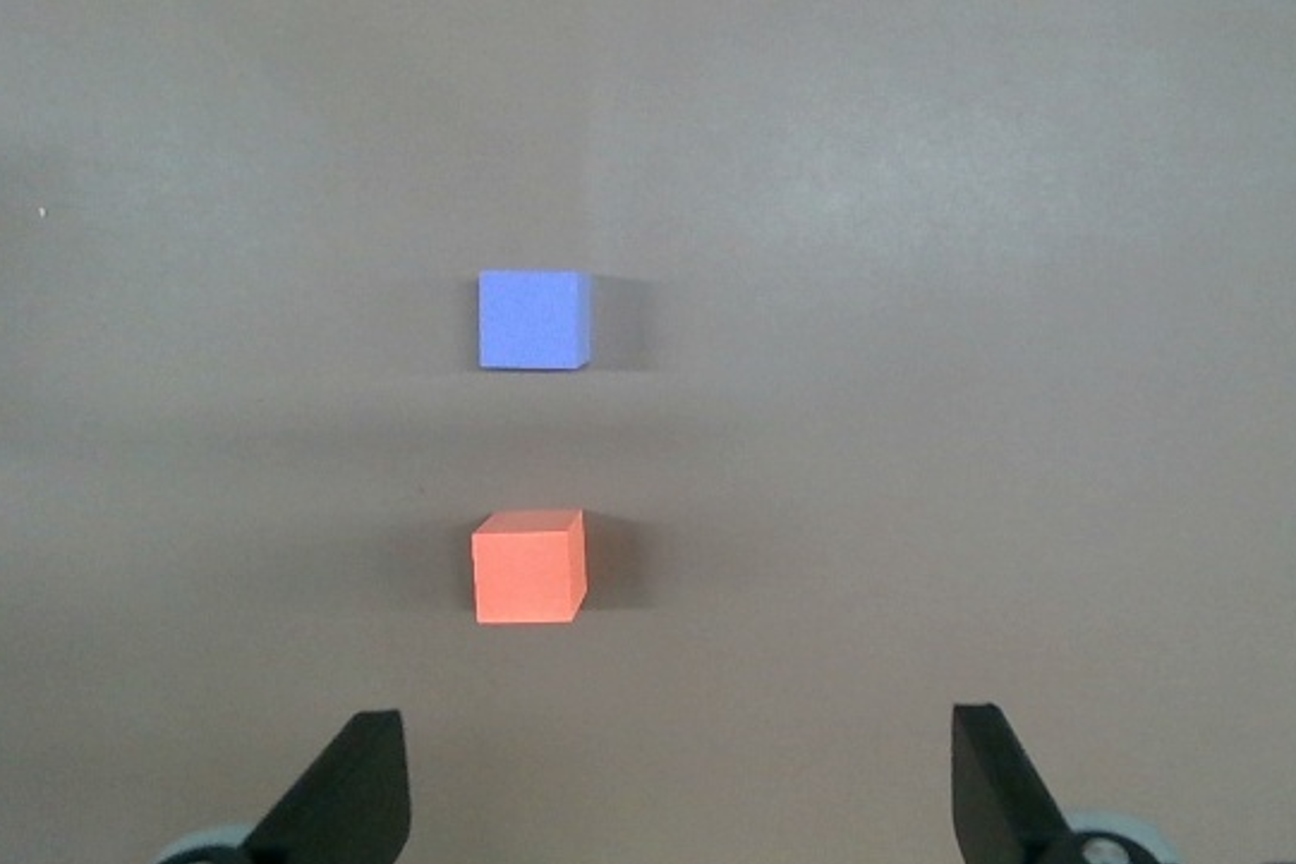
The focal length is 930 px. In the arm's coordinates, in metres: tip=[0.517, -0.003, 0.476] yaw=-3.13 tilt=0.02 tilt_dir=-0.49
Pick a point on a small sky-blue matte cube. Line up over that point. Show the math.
Small sky-blue matte cube: pixel (535, 312)
Spot straight below the gripper: (733, 400)
Offset right in the image ≈ -0.119 m
Offset up in the image ≈ 0.064 m
Image right, in the arm's axes = (cos(yaw), sin(yaw)) = (cos(-3.13), sin(-3.13)) = (-1.000, -0.012)
Image up, in the arm's axes = (-sin(yaw), cos(yaw)) = (0.012, -1.000)
Move = offset right × image right + offset up × image up = -0.119 × (-1.000, -0.012) + 0.064 × (0.012, -1.000) = (0.120, -0.063) m
New position = tip + move = (0.517, -0.003) + (0.120, -0.063) = (0.637, -0.066) m
Distance to move = √(0.120² + (-0.063)²) = 0.136 m
Already lined up (within 0.02 m)? 0.136 ≥ 0.02, so no
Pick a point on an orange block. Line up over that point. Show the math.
Orange block: pixel (530, 551)
Spot straight below the gripper: (733, 400)
Offset right in the image ≈ -0.129 m
Offset up in the image ≈ -0.088 m
Image right, in the arm's axes = (cos(yaw), sin(yaw)) = (cos(-3.13), sin(-3.13)) = (-1.000, -0.012)
Image up, in the arm's axes = (-sin(yaw), cos(yaw)) = (0.012, -1.000)
Move = offset right × image right + offset up × image up = -0.129 × (-1.000, -0.012) + (-0.088) × (0.012, -1.000) = (0.128, 0.090) m
New position = tip + move = (0.517, -0.003) + (0.128, 0.090) = (0.645, 0.087) m
Distance to move = √(0.128² + 0.090²) = 0.156 m
Already lined up (within 0.02 m)? 0.156 ≥ 0.02, so no
